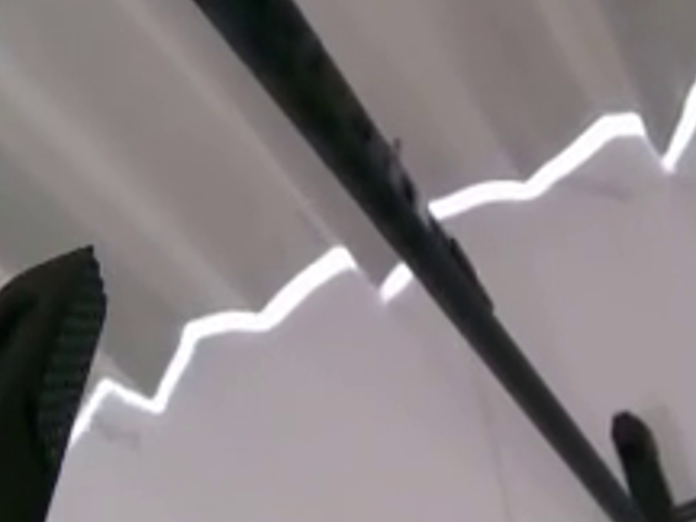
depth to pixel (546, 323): 1.20 meters.
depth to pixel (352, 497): 1.18 meters.
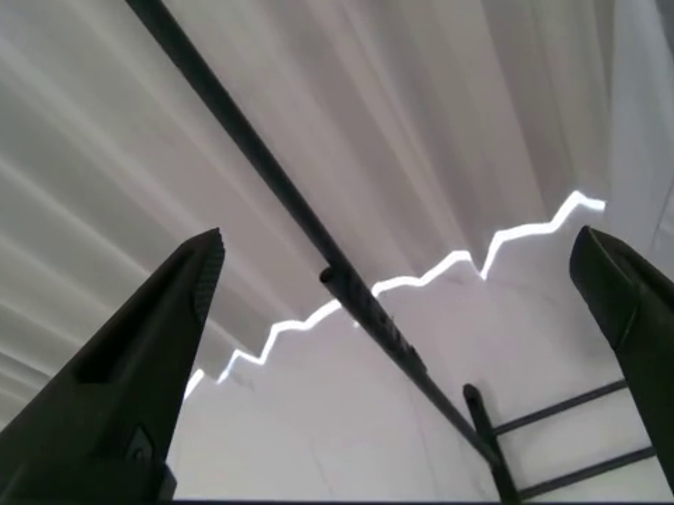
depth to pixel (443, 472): 1.00 meters.
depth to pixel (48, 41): 0.86 meters.
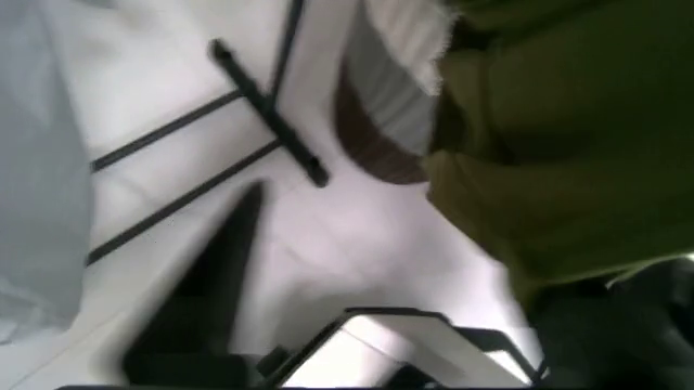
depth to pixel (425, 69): 0.51 meters.
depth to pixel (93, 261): 0.60 meters.
